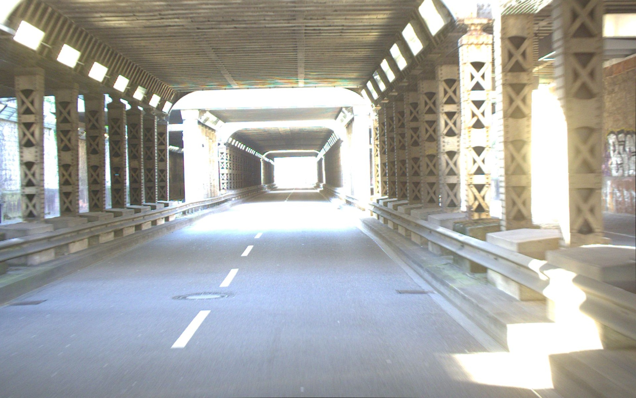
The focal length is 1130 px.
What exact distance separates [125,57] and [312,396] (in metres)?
21.2

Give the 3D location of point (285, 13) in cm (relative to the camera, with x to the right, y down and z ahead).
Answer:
(-60, -357, 2243)

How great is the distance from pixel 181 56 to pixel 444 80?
847 centimetres

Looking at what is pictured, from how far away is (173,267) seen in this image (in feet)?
65.7

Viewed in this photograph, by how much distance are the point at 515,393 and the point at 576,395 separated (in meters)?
0.52

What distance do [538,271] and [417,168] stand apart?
19.9 m

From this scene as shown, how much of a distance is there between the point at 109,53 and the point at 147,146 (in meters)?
7.95

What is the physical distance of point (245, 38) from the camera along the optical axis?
1044 inches

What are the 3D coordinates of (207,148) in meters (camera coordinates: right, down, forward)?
(-4.95, -2.08, 51.58)

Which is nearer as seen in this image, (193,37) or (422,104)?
(193,37)

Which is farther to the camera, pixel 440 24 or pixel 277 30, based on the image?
pixel 277 30

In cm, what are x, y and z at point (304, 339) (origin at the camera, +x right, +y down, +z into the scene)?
(-11, 139, 1107)

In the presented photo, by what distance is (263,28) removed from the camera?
24.6 metres

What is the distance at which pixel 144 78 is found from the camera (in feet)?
105

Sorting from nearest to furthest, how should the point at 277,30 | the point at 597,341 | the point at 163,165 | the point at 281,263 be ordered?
1. the point at 597,341
2. the point at 281,263
3. the point at 277,30
4. the point at 163,165

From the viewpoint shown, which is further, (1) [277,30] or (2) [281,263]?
(1) [277,30]

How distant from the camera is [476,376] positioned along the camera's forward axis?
8895 millimetres

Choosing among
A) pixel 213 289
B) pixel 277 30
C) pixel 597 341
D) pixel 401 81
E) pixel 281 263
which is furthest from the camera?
pixel 401 81

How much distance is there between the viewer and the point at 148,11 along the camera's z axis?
70.6ft

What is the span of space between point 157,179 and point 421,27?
57.2 feet

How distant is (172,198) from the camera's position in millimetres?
40659

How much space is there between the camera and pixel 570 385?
8.06 metres

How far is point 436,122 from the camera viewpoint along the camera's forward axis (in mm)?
24331
